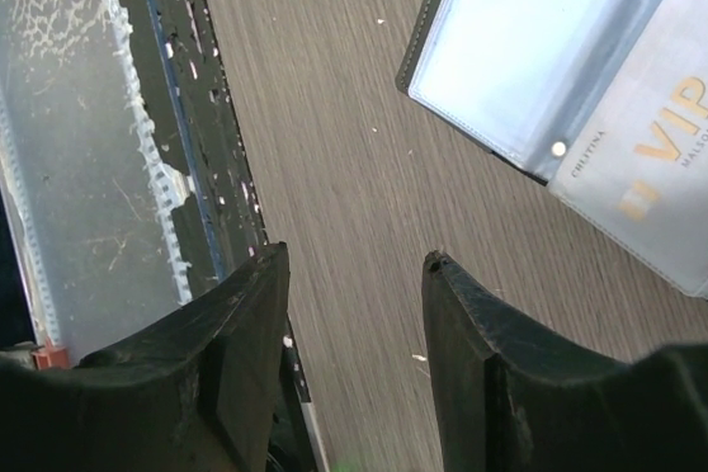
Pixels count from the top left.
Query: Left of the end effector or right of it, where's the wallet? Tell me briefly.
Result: It's right for the wallet.
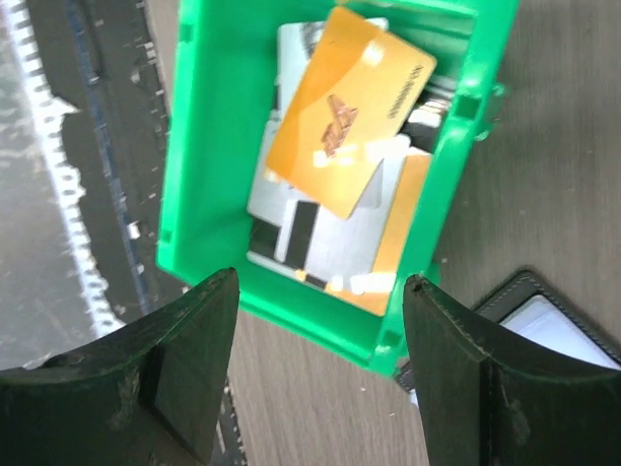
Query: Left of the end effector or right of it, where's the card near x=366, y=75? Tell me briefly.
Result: It's right for the card near x=366, y=75.
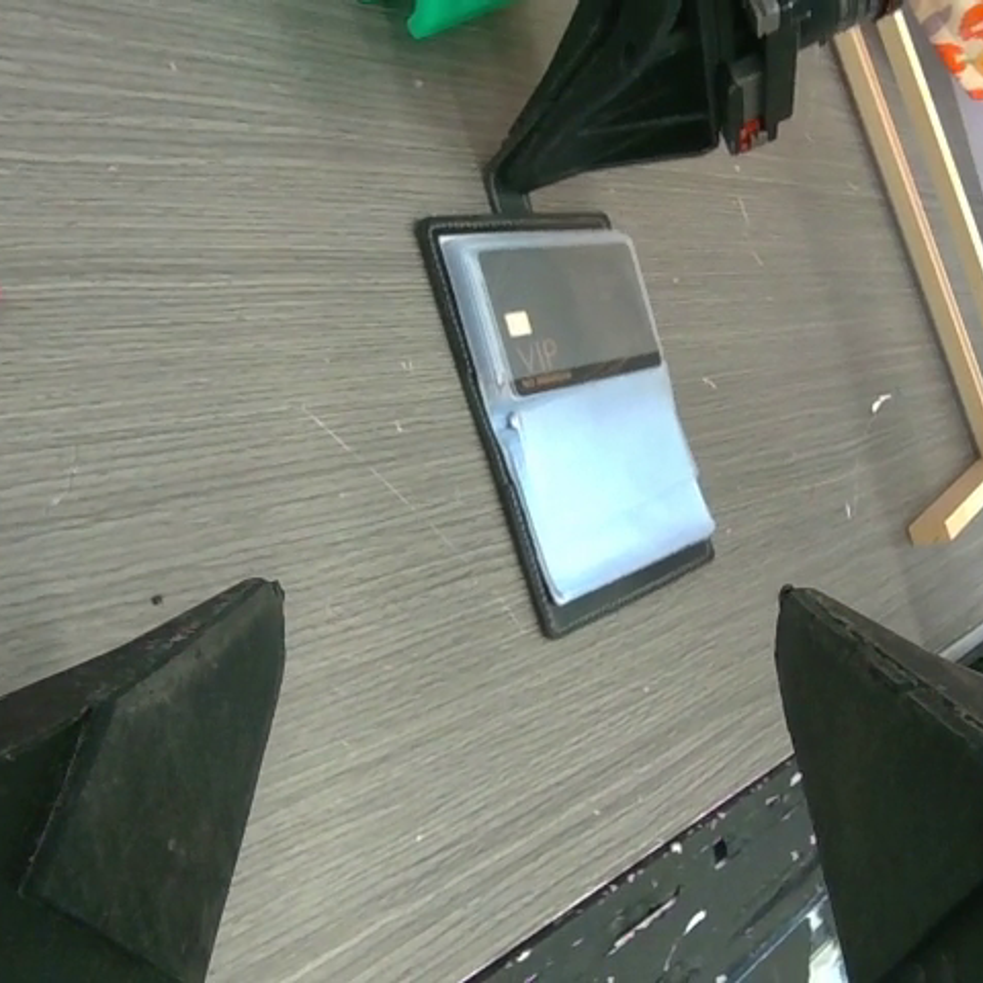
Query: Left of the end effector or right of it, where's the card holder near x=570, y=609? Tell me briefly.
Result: It's right for the card holder near x=570, y=609.
